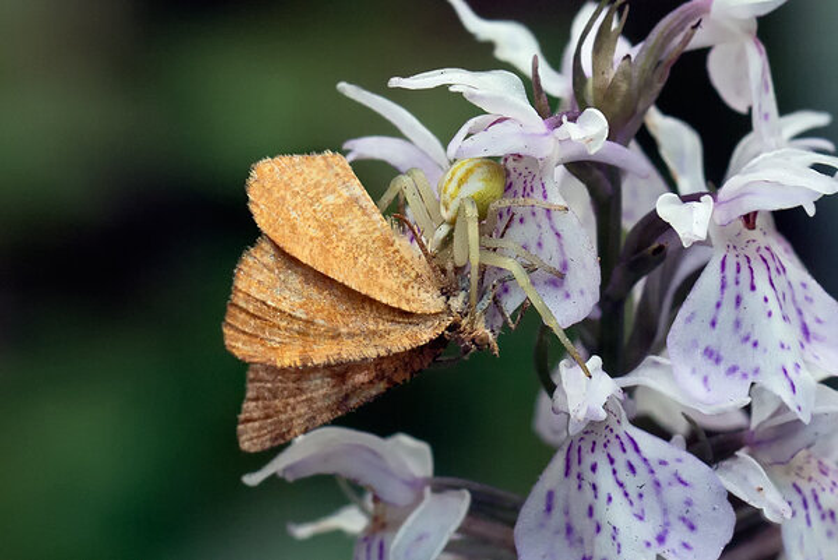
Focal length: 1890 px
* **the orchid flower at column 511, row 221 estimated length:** 1.8 cm
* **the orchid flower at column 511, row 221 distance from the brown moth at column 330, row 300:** 1.1 cm
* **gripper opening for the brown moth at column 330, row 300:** 1.4 cm
